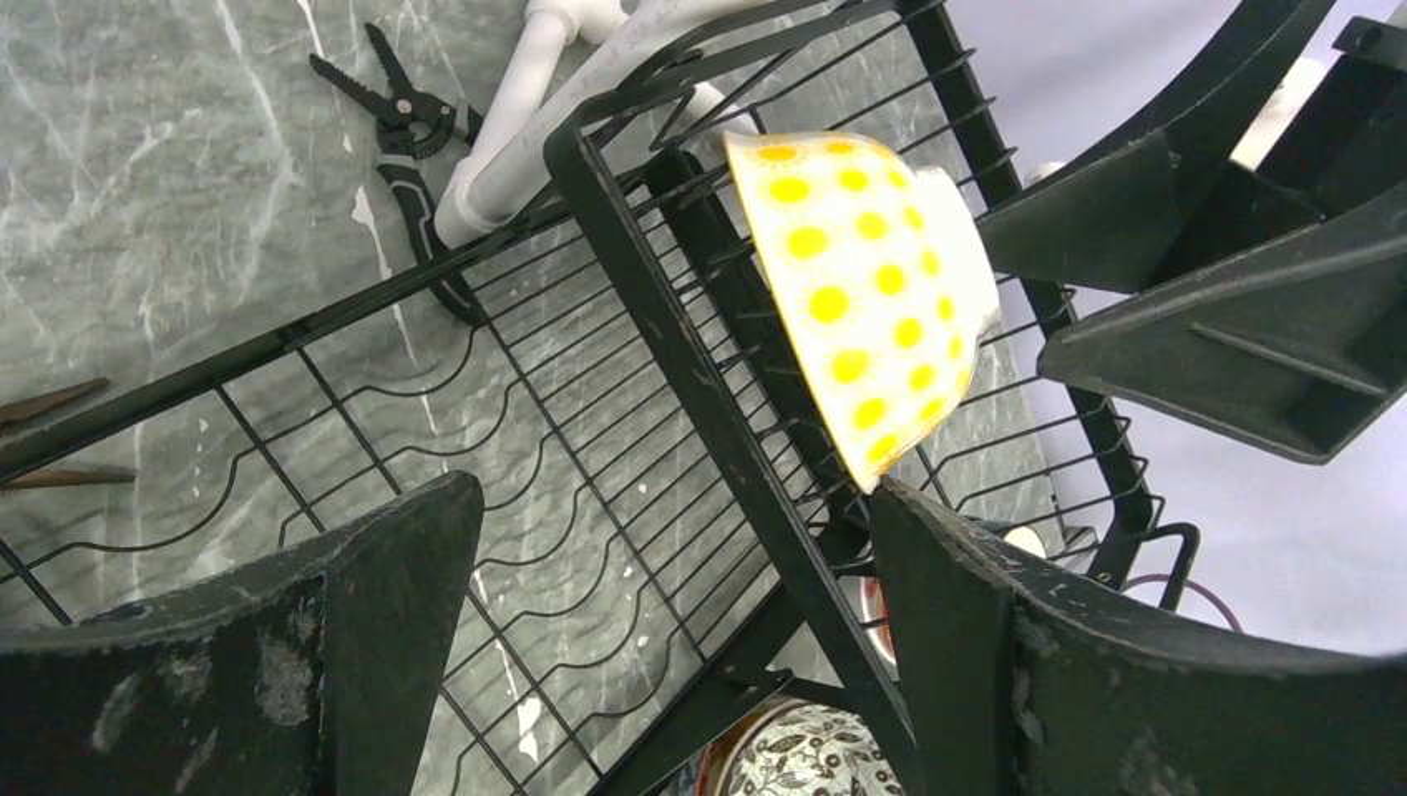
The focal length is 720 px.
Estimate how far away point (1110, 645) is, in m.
0.065
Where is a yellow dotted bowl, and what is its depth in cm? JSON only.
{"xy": [871, 256], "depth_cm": 17.3}
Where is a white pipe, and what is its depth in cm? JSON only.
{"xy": [485, 198], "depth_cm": 34.6}
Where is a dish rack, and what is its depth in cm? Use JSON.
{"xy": [710, 504], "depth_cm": 49.2}
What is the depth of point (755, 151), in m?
0.184
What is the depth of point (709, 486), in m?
0.490
